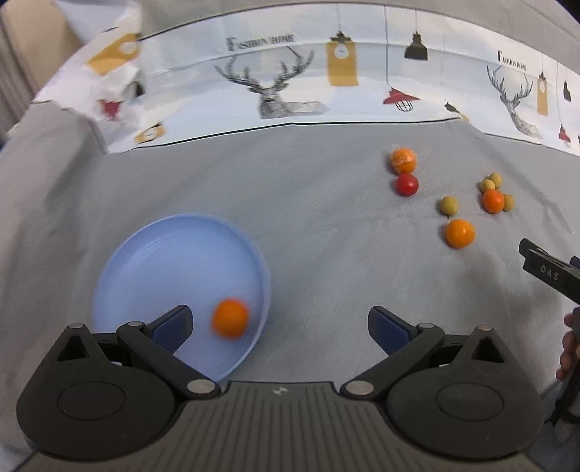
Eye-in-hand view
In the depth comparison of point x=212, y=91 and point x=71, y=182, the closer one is point x=71, y=182.
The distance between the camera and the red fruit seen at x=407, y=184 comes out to 32 centimetres.
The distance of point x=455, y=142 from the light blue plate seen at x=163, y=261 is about 49 centimetres.
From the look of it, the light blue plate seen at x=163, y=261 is 29 centimetres from the camera.
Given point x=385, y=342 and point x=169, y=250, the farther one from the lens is point x=169, y=250.
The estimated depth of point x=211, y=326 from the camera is 25 centimetres.
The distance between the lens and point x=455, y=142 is 37 centimetres.
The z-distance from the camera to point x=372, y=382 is 6 centimetres.
